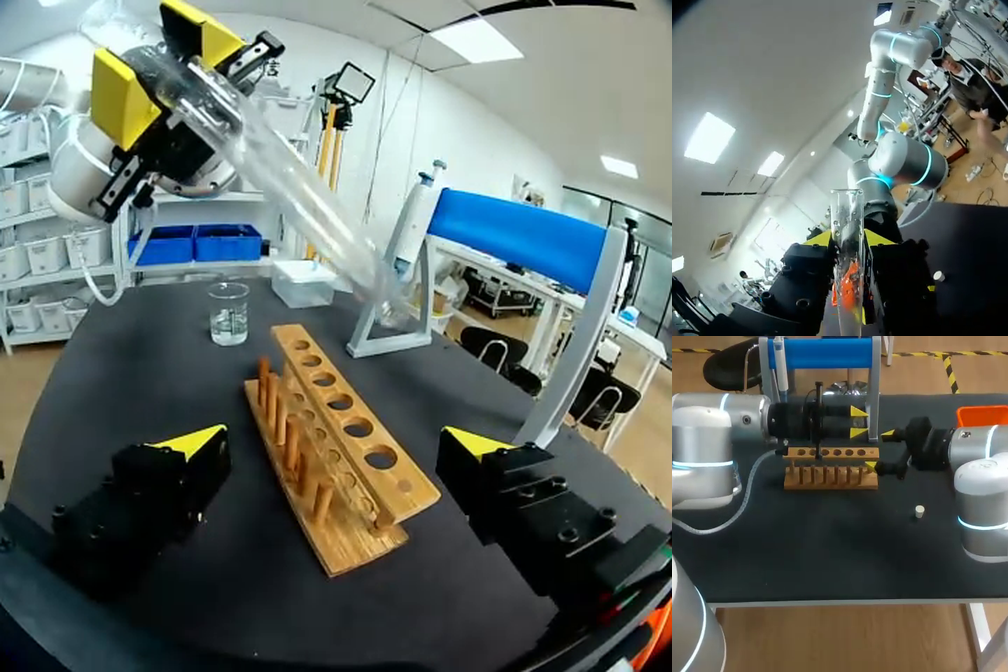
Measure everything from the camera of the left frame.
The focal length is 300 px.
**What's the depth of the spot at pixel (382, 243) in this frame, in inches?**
Estimated at 111.4 in.

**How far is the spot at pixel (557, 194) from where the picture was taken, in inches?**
It's 154.6 in away.

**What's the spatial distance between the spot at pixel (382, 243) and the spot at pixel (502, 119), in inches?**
They're about 104.8 in apart.

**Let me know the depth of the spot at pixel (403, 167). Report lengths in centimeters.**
It's about 252.6 cm away.

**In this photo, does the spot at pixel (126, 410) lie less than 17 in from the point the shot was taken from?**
yes

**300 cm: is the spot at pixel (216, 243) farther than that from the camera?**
no

